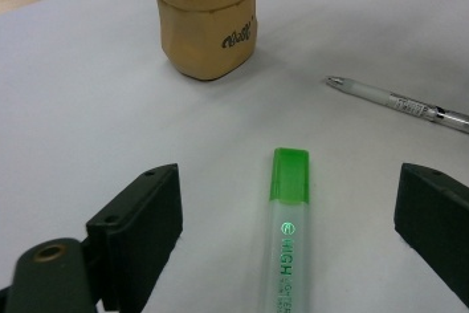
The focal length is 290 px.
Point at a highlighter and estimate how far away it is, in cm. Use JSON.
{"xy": [286, 297], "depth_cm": 14.1}
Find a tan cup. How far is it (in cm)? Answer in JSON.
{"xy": [208, 27], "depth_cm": 20.9}
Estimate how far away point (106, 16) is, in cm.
30.2
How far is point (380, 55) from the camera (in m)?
0.279
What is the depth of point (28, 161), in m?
0.196
